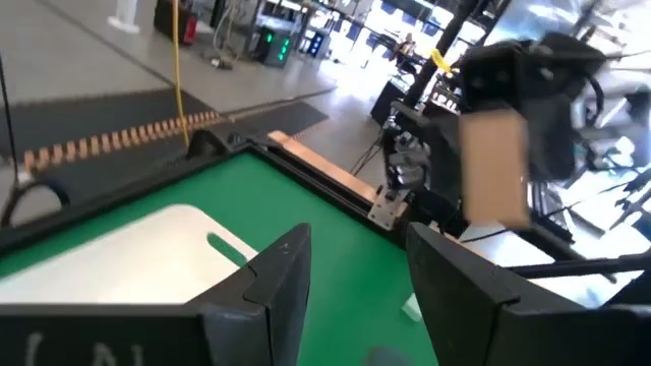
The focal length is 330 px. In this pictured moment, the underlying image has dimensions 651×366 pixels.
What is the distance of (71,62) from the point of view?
2285 millimetres

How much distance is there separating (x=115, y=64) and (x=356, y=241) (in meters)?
2.811

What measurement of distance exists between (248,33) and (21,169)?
340.5 cm

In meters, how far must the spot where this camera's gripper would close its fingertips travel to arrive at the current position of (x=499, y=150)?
0.124

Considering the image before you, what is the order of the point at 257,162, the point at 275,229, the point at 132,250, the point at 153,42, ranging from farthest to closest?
the point at 153,42, the point at 257,162, the point at 275,229, the point at 132,250

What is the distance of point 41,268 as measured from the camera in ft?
0.772

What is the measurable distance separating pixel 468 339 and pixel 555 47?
31.4 centimetres

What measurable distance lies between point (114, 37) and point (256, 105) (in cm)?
137.8

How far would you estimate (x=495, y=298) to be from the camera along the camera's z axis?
61 millimetres

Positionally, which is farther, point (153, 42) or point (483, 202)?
point (153, 42)

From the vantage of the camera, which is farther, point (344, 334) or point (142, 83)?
point (142, 83)

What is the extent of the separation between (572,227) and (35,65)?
2934mm

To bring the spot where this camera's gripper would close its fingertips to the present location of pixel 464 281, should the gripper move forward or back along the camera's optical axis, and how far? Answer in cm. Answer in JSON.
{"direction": "back", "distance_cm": 3.9}

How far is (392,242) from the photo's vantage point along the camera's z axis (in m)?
0.632

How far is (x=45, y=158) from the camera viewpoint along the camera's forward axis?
1.500m

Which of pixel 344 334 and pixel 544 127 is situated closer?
pixel 544 127

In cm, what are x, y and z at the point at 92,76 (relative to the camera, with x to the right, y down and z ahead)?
(-163.0, -75.8, 225.0)

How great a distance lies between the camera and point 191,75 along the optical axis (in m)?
3.078

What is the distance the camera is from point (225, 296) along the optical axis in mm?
62

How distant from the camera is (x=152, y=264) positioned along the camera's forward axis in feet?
1.160

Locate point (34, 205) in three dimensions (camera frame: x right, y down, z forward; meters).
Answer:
(-1.111, 0.073, 1.232)

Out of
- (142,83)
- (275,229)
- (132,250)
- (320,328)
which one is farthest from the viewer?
(142,83)

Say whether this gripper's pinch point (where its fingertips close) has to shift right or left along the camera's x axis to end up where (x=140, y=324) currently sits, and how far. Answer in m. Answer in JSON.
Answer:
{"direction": "left", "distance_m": 0.030}

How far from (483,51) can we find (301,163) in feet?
1.582

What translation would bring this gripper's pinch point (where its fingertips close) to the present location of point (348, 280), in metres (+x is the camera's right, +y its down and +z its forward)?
(0.020, 0.121, 0.383)

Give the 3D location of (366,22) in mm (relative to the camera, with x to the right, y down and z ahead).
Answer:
(523, -2220, 4451)

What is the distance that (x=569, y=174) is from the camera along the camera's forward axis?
8.49 inches
